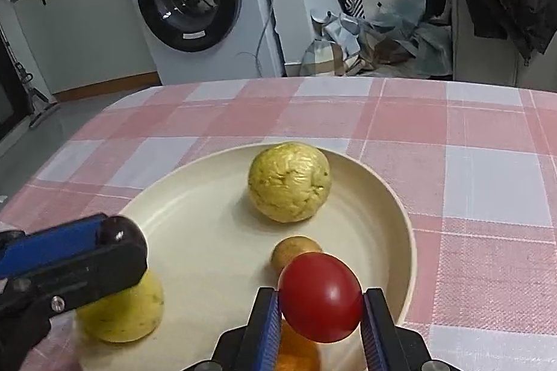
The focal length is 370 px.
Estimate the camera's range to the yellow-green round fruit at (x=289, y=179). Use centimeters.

roughly 17.7 centimeters

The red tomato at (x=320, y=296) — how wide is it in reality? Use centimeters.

roughly 2.3 centimeters

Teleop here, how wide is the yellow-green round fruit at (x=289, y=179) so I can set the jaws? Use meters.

roughly 0.042 meters

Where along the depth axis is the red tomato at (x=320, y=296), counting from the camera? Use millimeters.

roughly 97 millimeters

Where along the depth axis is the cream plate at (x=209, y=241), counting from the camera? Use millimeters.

roughly 197 millimeters

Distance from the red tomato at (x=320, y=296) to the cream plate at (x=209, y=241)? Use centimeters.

roughly 11.6 centimeters

